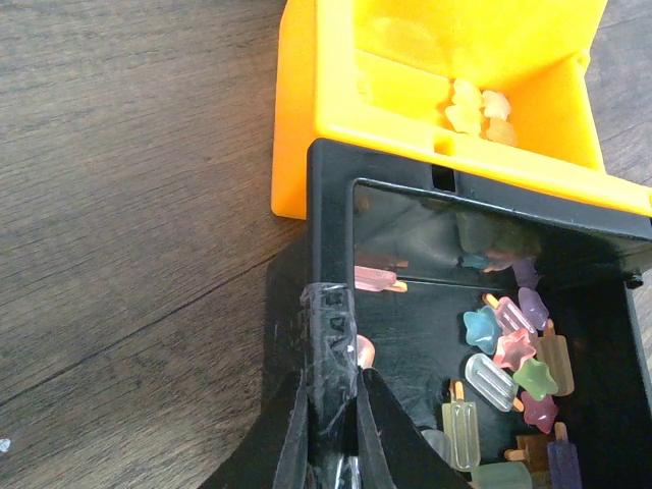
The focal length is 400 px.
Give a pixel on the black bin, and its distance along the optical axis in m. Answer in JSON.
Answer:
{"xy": [489, 307], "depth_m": 0.188}

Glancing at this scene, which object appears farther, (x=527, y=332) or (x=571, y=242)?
(x=527, y=332)

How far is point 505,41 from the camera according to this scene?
0.648 feet

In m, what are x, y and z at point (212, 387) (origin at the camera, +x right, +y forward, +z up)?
(-0.041, 0.139, -0.049)

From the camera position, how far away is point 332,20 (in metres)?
0.107

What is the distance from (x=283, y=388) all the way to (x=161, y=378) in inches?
2.91

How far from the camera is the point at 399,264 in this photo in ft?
0.512

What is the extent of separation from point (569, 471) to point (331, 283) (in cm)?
16.8

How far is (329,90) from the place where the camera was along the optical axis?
9.6 cm

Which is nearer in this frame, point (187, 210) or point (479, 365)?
point (187, 210)

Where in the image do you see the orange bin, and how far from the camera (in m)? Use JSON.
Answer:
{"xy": [408, 83], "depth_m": 0.211}

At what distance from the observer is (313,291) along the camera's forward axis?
8.2 centimetres

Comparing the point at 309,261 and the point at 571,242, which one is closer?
the point at 309,261

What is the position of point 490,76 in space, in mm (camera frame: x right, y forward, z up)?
(90, 222, 96)

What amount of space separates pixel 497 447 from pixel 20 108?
23.2cm

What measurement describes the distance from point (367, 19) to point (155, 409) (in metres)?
0.183

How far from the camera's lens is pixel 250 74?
0.593 feet

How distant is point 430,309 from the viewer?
0.578ft

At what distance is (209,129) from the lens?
16.5cm
